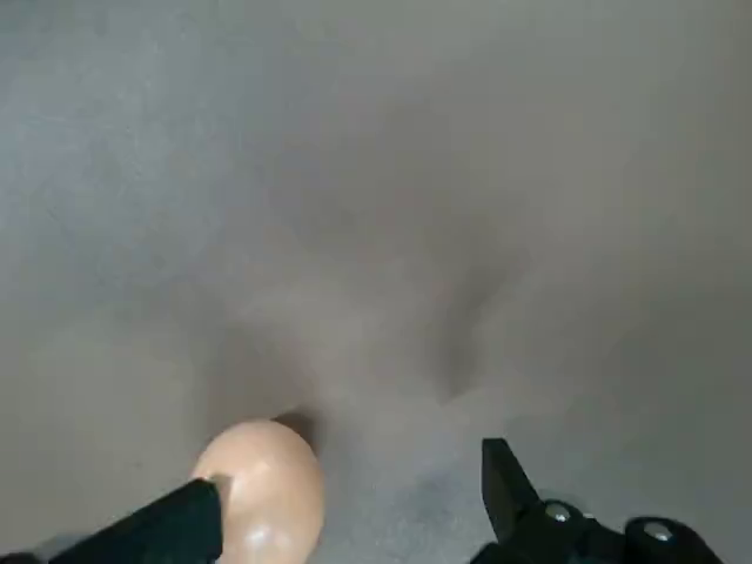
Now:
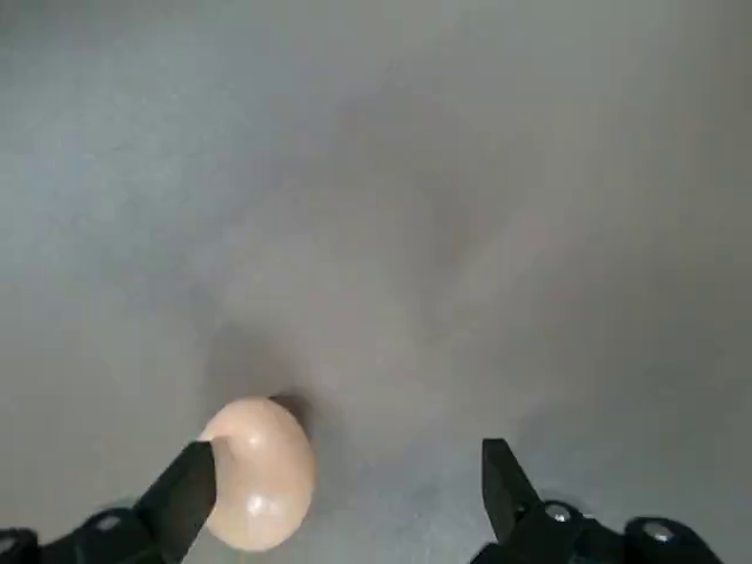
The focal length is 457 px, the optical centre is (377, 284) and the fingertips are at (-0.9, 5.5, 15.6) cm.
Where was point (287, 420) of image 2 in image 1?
[295, 444]
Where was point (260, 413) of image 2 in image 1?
[265, 440]
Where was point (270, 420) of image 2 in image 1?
[278, 444]
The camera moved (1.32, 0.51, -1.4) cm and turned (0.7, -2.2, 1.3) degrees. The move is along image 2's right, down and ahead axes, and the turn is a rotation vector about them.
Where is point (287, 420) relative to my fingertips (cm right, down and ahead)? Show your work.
Same point in image 1: (295, 444)
Lens distortion: small
Corrected for the turn = (295, 444) rotated by (-0.7, 2.2, -1.3) degrees = (316, 451)
Disparity in y = 451 − 420 = 31 px
Pixels from centre = 451 − 284 = 167 px
Depth = (focal length × move down − pixels from centre × move ahead) ÷ disparity = (457 × 0.51 − 167 × (-1.4)) ÷ 31 = (233.07 − (-233.8)) ÷ 31 = 466.87 ÷ 31 = 15.1 cm
Right of the camera = (x − centre x) × depth ÷ focal length = (287 − 377) × 15.1 ÷ 457 = -3.0 cm
Down from the camera = (y − centre y) × depth ÷ focal length = (420 − 284) × 15.1 ÷ 457 = 4.5 cm
From the fingertips = (right, down, depth) − fingertips = (-3.0, 4.5, 15.1) − (-0.9, 5.5, 15.6) = (-2.1, -1.0, -0.5) cm
Between the fingers? maybe
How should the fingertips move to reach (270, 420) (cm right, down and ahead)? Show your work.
Same point in image 1: (278, 444)
Lens distortion: small
Corrected for the turn = (278, 444) rotated by (-0.7, 2.2, -1.3) degrees = (300, 451)
Disparity in y = 451 − 420 = 31 px
Pixels from centre = 451 − 284 = 167 px
Depth = (focal length × move down − pixels from centre × move ahead) ÷ disparity = (457 × 0.51 − 167 × (-1.4)) ÷ 31 = (233.07 − (-233.8)) ÷ 31 = 466.87 ÷ 31 = 15.1 cm
Right of the camera = (x − centre x) × depth ÷ focal length = (270 − 377) × 15.1 ÷ 457 = -3.5 cm
Down from the camera = (y − centre y) × depth ÷ focal length = (420 − 284) × 15.1 ÷ 457 = 4.5 cm
From the fingertips = (right, down, depth) − fingertips = (-3.5, 4.5, 15.1) − (-0.9, 5.5, 15.6) = (-2.6, -1.0, -0.5) cm
Between the fingers? maybe
